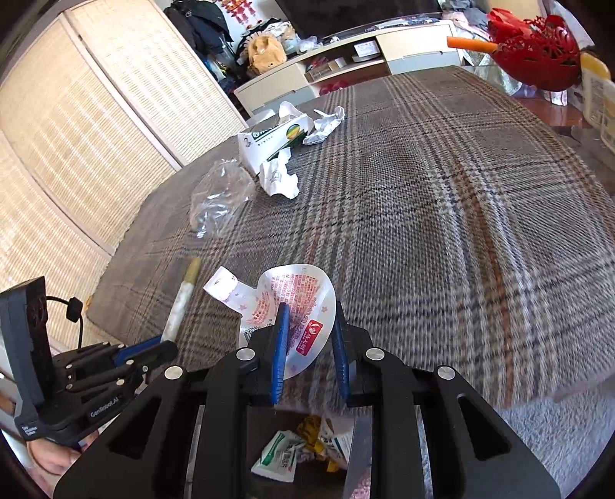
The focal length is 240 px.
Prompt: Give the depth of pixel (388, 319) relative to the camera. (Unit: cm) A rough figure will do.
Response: approx. 12 centimeters

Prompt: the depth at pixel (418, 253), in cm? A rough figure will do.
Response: approx. 13 centimeters

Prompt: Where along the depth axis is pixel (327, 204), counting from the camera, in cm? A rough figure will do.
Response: approx. 20 centimeters

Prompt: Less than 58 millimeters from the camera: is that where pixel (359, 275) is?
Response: no

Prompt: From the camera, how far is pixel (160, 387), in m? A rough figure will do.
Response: approx. 0.06 meters

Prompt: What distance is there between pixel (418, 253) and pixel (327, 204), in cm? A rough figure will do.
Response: approx. 9 centimeters

